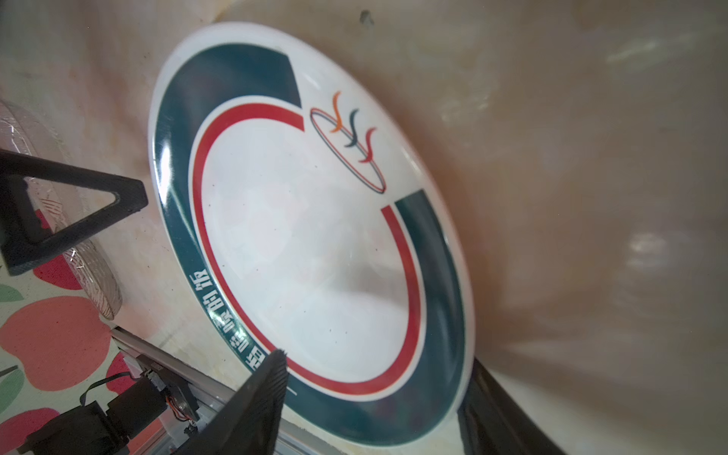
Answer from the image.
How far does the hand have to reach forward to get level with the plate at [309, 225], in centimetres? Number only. 2.9
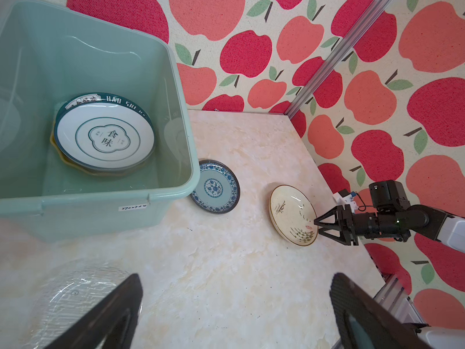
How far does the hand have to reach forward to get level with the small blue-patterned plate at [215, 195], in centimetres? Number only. 37.7
